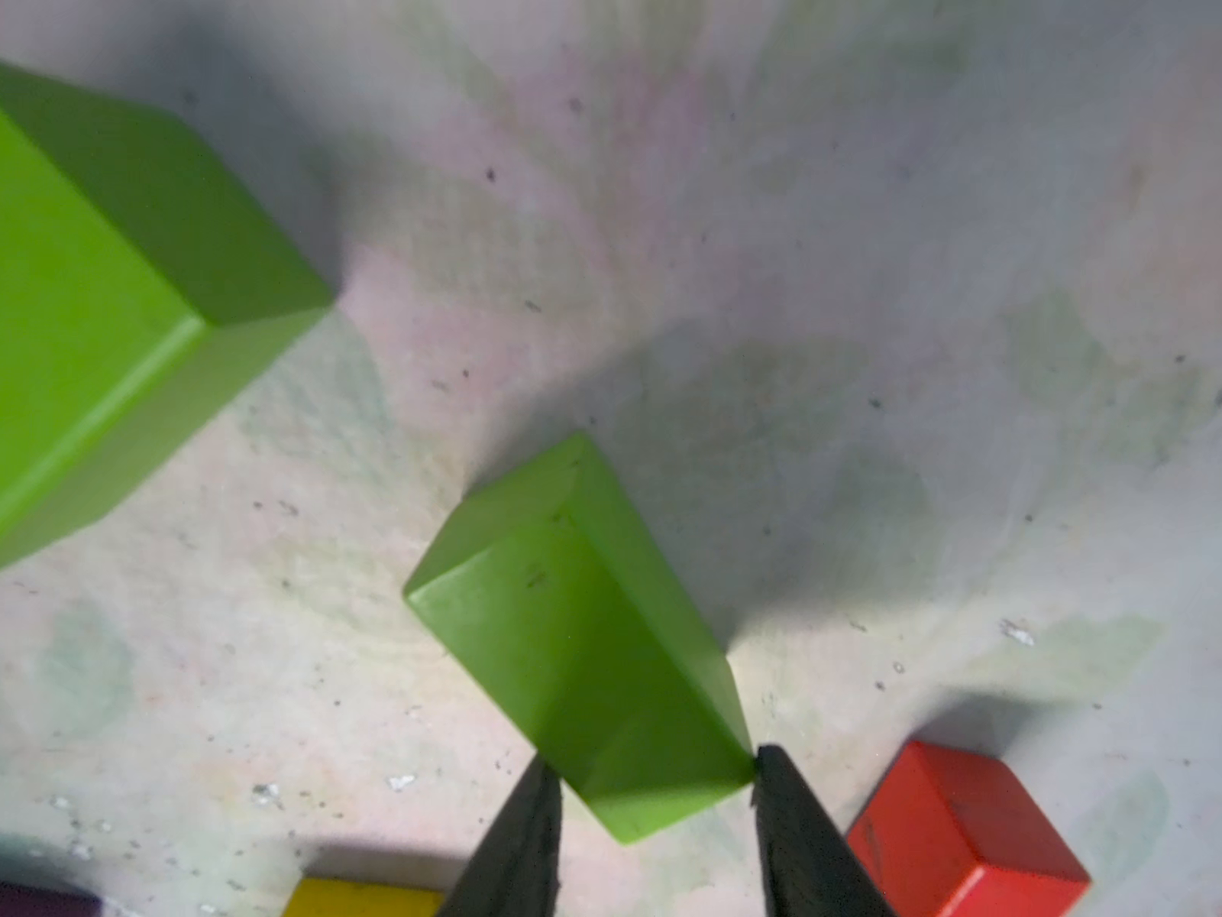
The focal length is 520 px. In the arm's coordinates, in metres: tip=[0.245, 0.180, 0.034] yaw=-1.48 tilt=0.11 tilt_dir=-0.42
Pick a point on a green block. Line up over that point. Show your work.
Green block: pixel (108, 284)
Where the gripper would land: (645, 762)
Gap right in the image ≈ -0.058 m
Gap up in the image ≈ 0.079 m
Image right, in the arm's axes = (cos(yaw), sin(yaw)) = (cos(-1.48), sin(-1.48)) = (0.091, -0.996)
Image up, in the arm's axes = (-sin(yaw), cos(yaw)) = (0.996, 0.091)
Move = gap right · image right + gap up · image up = -0.058 · (0.091, -0.996) + 0.079 · (0.996, 0.091) = (0.073, 0.065) m
Goal = tip + move = (0.245, 0.180) + (0.073, 0.065) = (0.318, 0.245) m
Length of the move = √(0.073² + 0.065²) = 0.098 m
Lined up before the move (within 0.02 m)? 0.098 ≥ 0.02, so no
